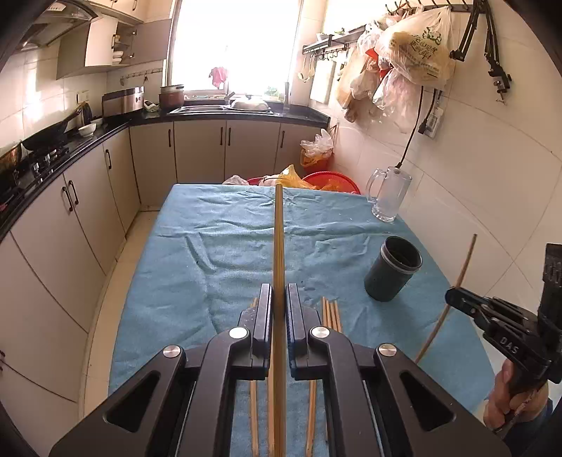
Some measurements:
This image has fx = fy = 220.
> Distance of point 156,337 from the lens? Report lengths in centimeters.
Roughly 24.7 cm
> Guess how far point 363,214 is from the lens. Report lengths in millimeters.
Roughly 602 mm
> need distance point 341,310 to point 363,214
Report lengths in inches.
Roughly 13.9 in
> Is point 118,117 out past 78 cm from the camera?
Yes
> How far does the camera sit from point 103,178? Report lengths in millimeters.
Roughly 907 mm
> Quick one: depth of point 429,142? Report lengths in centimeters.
Roughly 57.7 cm
